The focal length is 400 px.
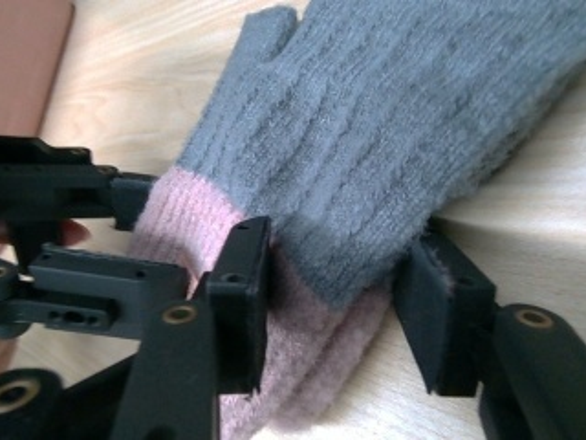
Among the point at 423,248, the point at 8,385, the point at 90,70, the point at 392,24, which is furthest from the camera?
the point at 90,70

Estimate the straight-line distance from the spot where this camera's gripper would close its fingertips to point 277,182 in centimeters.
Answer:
2.2

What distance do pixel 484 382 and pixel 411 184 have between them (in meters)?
0.046

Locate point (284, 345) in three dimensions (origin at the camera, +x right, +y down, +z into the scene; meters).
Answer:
(-0.002, 0.034, 0.107)

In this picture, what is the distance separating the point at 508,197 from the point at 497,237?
0.010m

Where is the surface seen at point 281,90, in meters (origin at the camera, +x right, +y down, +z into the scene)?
(-0.003, -0.038, 0.117)

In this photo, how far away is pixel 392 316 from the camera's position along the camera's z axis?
11.0 cm

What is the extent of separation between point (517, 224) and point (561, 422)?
0.060 metres

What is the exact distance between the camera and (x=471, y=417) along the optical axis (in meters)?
0.087

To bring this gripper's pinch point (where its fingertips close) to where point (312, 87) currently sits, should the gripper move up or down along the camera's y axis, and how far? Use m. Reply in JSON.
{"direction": "up", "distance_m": 0.044}

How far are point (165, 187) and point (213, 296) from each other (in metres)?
0.081

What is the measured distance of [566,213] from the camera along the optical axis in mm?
88

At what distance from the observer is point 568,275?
8.6 centimetres

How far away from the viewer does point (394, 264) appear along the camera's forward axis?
0.300 feet

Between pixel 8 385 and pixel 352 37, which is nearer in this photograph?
pixel 8 385

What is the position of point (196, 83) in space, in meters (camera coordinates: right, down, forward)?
(-0.049, -0.069, 0.201)

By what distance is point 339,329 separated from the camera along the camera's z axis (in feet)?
0.343

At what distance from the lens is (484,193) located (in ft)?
0.330

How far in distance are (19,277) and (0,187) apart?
0.183 feet

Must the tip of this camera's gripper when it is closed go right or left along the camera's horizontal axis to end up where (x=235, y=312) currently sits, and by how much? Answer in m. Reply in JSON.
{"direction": "left", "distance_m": 0.019}

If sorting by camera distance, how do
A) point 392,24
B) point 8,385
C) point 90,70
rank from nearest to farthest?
point 8,385 → point 392,24 → point 90,70

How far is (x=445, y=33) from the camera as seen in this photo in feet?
0.324

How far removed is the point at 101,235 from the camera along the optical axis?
0.759 feet

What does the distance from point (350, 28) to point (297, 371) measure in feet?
0.314

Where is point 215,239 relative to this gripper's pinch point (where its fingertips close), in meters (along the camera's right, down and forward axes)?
(-0.033, -0.001, 0.012)

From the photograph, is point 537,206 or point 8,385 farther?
point 537,206

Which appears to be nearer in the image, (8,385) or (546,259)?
(8,385)
